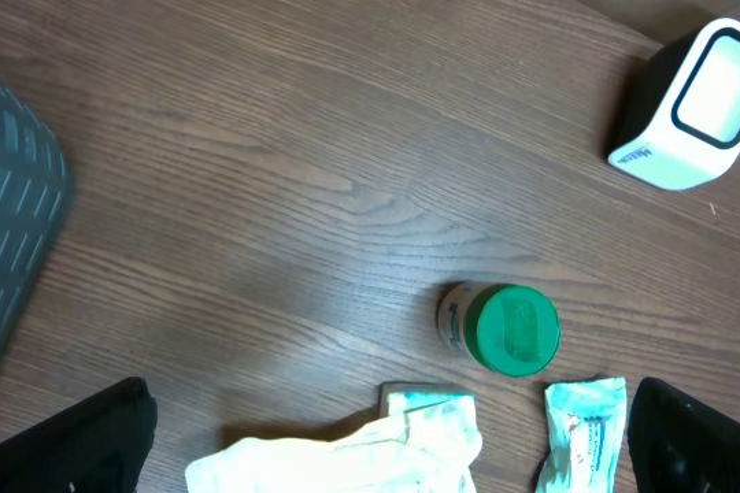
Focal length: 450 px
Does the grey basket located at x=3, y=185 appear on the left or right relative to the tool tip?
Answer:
Left
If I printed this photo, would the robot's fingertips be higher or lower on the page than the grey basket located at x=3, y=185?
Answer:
Lower
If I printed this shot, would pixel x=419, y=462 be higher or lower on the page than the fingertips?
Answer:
Lower
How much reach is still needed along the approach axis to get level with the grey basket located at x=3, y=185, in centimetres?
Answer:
Roughly 14.8 centimetres
